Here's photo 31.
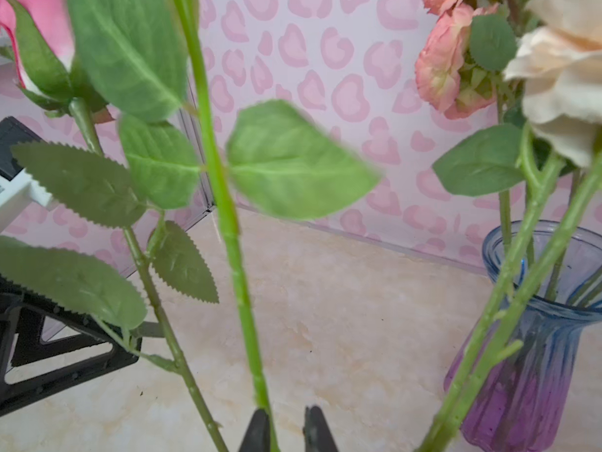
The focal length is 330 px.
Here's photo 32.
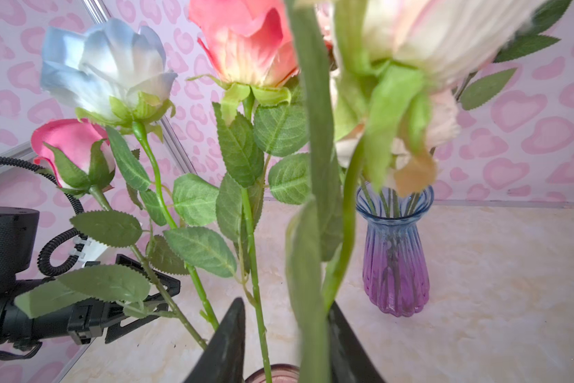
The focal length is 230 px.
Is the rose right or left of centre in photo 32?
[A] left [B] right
[A]
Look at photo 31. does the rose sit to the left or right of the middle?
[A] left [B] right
[B]
